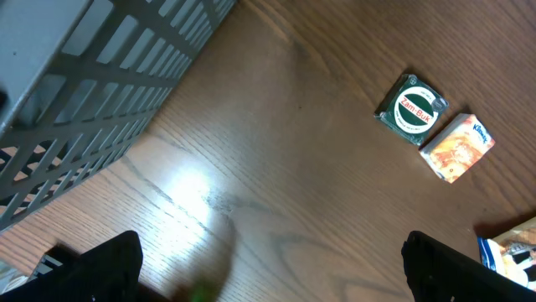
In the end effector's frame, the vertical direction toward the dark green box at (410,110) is down.
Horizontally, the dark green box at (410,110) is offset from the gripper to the right.
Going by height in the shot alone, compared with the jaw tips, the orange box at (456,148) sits higher.
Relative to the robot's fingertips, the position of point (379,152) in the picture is higher.
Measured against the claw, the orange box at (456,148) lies right.
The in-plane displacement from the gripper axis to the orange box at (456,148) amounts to 22.9 cm right and 6.9 cm down.
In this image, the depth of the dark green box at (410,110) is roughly 32.7 cm.
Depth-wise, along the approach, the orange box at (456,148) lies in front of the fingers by 22.8 cm.
